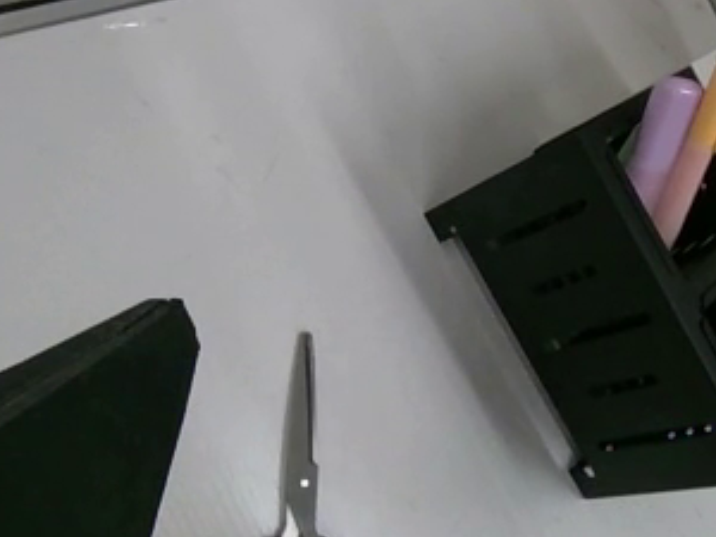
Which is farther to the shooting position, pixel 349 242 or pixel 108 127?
pixel 349 242

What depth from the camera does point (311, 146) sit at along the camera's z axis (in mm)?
497

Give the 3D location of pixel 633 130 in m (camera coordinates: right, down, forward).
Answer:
(0.132, -0.066, 0.433)

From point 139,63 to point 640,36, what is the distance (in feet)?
1.220

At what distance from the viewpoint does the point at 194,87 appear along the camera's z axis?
1.555 ft

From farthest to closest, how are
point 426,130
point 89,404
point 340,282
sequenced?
1. point 426,130
2. point 340,282
3. point 89,404

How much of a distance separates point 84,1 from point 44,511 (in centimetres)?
39.9

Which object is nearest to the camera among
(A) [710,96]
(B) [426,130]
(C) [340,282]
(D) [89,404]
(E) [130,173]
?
(D) [89,404]

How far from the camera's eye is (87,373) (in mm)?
120

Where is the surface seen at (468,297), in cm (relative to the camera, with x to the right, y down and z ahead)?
(6.3, 1.6, 52.3)

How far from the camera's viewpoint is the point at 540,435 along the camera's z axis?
0.522 metres

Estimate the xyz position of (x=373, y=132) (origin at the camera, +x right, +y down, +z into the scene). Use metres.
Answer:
(0.009, -0.075, 0.519)

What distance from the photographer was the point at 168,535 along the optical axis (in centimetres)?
41.6

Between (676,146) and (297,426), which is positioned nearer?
(676,146)

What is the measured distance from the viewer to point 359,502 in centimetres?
46.0

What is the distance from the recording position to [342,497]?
45.7 centimetres

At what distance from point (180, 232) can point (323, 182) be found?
82 mm

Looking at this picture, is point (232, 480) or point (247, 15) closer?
point (232, 480)

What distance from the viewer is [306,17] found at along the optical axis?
1.695ft

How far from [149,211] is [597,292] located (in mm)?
214

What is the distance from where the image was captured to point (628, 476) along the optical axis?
0.490 metres

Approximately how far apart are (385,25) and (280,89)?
87mm

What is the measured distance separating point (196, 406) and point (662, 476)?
0.768ft
